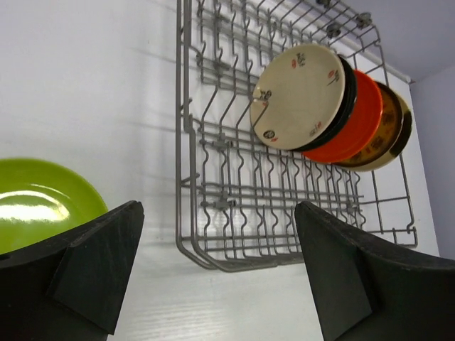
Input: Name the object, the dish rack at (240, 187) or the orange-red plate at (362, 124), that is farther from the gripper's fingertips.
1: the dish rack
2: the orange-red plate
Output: 2
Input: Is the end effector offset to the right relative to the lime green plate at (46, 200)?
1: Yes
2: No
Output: 1
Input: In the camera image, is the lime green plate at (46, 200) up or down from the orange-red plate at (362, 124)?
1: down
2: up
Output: 1
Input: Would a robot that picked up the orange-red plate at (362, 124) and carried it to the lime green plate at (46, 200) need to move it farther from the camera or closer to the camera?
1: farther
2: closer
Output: 2
